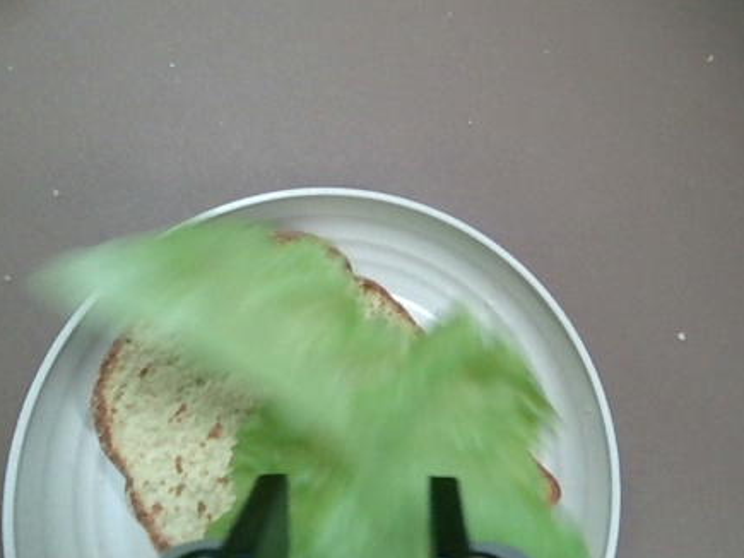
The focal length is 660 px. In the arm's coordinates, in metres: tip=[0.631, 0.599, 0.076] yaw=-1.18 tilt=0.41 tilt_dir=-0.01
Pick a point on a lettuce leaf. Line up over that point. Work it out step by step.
Lettuce leaf: at (378, 408)
Spot straight below the gripper: (353, 509)
Error right in the picture ~ 0.008 m
Error up in the picture ~ 0.028 m
Picture right, in the arm's axes = (cos(yaw), sin(yaw)) = (cos(-1.18), sin(-1.18)) = (0.381, -0.925)
Picture up, in the arm's axes = (-sin(yaw), cos(yaw)) = (0.925, 0.381)
Move = error right * picture right + error up * picture up = 0.008 * (0.381, -0.925) + 0.028 * (0.925, 0.381) = (0.029, 0.003) m
Goal = tip + move = (0.631, 0.599) + (0.029, 0.003) = (0.660, 0.602) m
Distance to move = sqrt(0.029**2 + 0.003**2) = 0.029 m
Lined up before the move (within 0.02 m)? 0.029 >= 0.02, so no
